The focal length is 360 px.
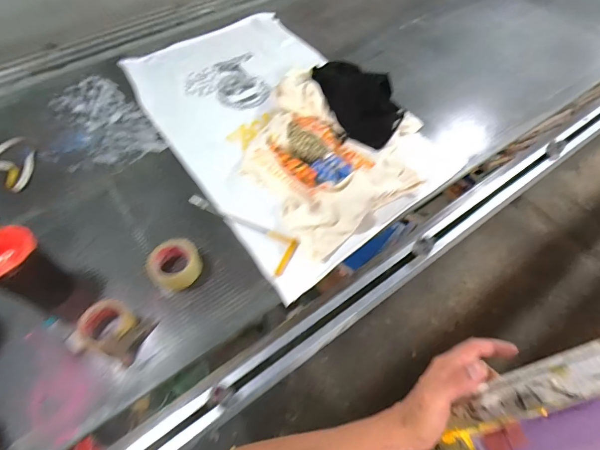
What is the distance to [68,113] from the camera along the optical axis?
1.042 m

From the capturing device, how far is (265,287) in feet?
2.542

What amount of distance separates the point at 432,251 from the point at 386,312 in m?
0.758

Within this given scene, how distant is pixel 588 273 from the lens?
1572 millimetres

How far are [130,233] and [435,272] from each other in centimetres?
131.3

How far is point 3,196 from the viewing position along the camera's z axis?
2.905 ft

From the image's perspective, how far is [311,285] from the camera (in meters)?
0.767

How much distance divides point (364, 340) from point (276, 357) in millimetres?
863

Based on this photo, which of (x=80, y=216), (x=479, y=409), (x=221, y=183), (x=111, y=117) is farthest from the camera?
(x=111, y=117)

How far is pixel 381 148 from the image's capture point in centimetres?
99.3

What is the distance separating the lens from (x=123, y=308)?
2.312ft

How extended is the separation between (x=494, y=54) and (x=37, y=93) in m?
1.443

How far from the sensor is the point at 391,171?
2.976ft

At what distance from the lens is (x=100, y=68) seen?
115.5 cm

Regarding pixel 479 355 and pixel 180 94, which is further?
pixel 180 94

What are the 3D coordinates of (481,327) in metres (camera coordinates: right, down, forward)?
(0.770, 0.435, 1.522)

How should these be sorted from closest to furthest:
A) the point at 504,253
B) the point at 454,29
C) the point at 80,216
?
the point at 80,216, the point at 454,29, the point at 504,253

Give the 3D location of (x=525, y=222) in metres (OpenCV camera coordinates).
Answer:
(1.071, -0.011, 1.700)

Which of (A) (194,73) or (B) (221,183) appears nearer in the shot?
(B) (221,183)

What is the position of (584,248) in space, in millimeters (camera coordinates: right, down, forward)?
(1299, 108, 1633)

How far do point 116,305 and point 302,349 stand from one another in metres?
0.373

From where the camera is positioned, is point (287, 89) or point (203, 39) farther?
point (203, 39)

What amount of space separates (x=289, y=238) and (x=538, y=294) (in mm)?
1323
